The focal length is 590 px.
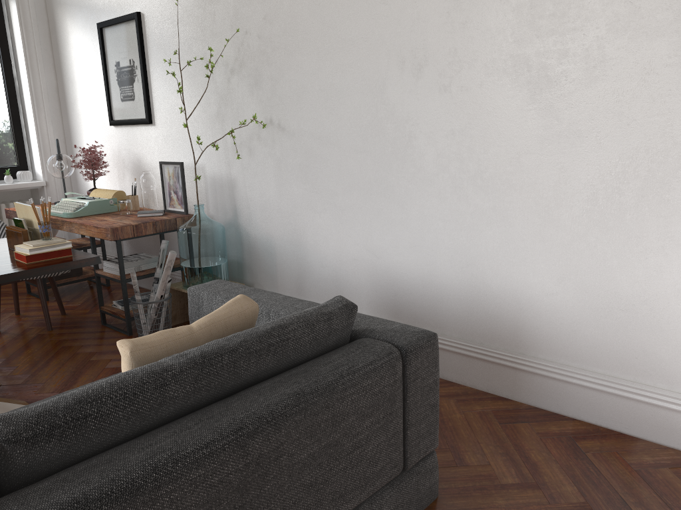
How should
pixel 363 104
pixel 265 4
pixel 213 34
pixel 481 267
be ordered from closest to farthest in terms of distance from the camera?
1. pixel 481 267
2. pixel 363 104
3. pixel 265 4
4. pixel 213 34

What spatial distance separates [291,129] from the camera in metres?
3.58

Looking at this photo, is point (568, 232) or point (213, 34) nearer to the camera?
point (568, 232)

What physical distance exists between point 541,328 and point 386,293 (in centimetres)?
91

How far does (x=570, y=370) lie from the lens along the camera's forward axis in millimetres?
2676

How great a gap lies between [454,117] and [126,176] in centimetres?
323

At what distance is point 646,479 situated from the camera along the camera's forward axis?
222 cm

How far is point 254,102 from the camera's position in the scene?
12.3 feet

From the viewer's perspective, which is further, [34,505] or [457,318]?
[457,318]

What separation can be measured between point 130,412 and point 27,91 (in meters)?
5.07

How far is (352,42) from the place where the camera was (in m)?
3.14

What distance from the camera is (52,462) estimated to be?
4.14ft

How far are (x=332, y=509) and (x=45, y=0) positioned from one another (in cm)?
550

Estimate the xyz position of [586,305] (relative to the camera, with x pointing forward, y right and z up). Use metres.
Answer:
(2.58, 1.08, -0.17)

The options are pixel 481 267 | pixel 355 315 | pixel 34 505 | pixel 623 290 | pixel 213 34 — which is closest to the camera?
pixel 34 505

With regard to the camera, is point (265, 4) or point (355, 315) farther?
point (265, 4)

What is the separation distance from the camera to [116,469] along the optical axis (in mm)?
1249

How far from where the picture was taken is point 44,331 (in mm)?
4110

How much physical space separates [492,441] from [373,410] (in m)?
0.96

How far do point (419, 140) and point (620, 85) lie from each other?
968mm

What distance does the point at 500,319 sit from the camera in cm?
288

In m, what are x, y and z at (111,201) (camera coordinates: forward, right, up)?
(4.42, -1.72, 0.50)

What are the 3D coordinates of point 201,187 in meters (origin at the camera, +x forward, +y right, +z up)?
(4.32, -1.02, 0.59)
